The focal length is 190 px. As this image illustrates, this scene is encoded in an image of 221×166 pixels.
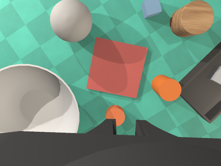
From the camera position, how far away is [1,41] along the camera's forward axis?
38.7cm

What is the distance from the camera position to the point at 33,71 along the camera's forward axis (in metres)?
0.366

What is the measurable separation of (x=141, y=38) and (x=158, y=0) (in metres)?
0.077

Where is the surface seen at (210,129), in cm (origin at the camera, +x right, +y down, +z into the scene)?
(21.5, 10.1, 42.1)

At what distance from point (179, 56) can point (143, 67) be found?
7.7 cm

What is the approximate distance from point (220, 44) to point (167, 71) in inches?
4.43

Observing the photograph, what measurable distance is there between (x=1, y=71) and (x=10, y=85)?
0.049m

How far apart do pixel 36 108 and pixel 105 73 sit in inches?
6.44

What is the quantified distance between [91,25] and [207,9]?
19.6 cm

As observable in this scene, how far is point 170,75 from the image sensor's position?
0.400 meters

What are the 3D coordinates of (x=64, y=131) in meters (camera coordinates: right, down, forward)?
(-0.093, 0.099, 0.394)

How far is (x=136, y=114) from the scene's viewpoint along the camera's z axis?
0.414 meters

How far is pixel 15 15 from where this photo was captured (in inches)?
14.92

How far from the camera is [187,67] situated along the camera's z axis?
398 millimetres

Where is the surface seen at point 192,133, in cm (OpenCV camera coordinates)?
(17.8, 10.9, 42.2)

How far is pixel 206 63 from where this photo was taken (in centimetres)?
36.7

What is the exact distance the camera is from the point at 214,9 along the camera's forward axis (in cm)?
37.9

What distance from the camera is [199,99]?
406mm
